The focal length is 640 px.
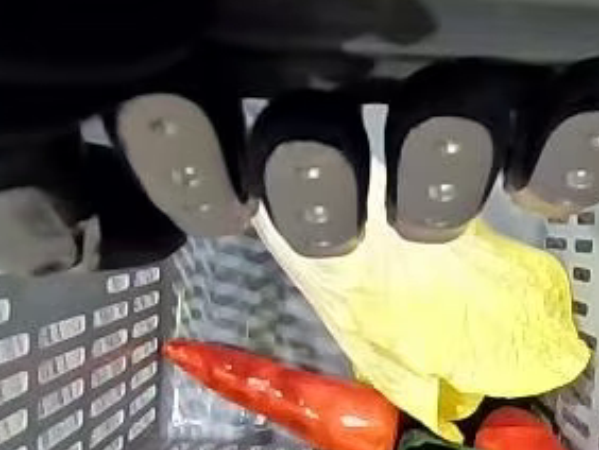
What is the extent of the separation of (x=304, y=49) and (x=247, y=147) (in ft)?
0.059

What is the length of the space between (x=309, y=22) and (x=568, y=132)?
33mm

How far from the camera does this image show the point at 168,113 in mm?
76

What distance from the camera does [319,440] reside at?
328 mm

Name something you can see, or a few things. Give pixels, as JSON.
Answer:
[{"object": "pale yellow leafy vegetable", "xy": [453, 308]}, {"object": "short orange-red carrot", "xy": [292, 395]}]

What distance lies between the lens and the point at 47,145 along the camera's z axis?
7.2 centimetres

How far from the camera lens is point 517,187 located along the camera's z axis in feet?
0.290

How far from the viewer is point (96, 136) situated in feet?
0.288

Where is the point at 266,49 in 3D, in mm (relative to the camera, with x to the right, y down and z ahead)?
(-4, -19, 72)

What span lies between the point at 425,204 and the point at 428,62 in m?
0.023

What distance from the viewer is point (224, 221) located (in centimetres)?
9.5

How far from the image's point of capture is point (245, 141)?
8.7 centimetres

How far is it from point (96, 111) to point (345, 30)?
27 mm

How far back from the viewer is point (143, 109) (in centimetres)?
7.5

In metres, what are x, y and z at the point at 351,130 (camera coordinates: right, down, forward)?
(0.007, -0.012, 0.083)
